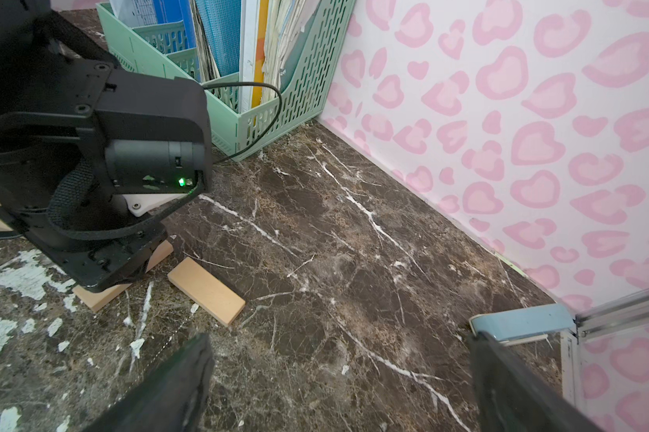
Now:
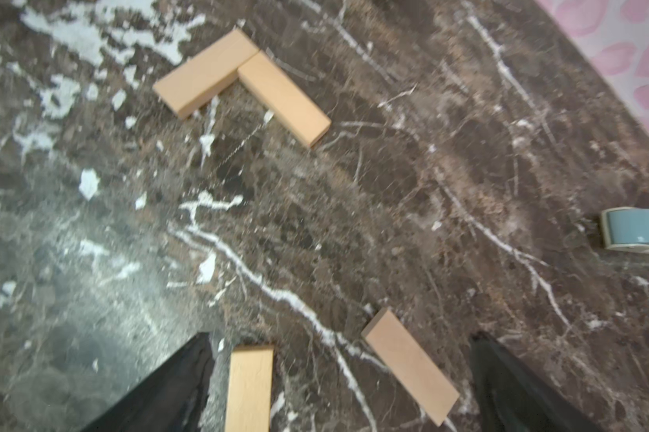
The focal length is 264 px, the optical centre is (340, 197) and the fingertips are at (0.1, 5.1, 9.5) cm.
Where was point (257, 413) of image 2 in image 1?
out of view
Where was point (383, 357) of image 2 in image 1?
out of view
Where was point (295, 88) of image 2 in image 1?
[216, 279]
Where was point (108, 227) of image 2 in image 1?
out of view
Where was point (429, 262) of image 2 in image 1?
[343, 407]
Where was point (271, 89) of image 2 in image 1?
[195, 285]
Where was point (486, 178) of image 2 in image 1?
[378, 315]
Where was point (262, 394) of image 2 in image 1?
out of view
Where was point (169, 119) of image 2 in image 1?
[102, 333]
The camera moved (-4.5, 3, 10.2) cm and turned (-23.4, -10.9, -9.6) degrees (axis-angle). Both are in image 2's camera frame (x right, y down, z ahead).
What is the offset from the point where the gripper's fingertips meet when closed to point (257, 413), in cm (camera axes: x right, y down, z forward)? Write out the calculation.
In image 1: out of view, so can't triangulate
Depth ≈ 18.7 cm
Right of the camera ≈ -5.9 cm
Down from the camera ≈ 14.3 cm
Offset = (right, down, depth) − fingertips = (-5.9, 14.3, 18.7) − (0.1, 5.1, 9.5) = (-6.0, 9.2, 9.2) cm
Is that point where the fingertips would close? no
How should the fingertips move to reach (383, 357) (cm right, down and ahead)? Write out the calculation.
In image 1: out of view, so can't triangulate
Depth ≈ 21.3 cm
Right of the camera ≈ 3.5 cm
Down from the camera ≈ 12.0 cm
Offset = (right, down, depth) − fingertips = (3.5, 12.0, 21.3) − (0.1, 5.1, 9.5) = (3.4, 6.9, 11.8) cm
Is that point where the fingertips would close? no
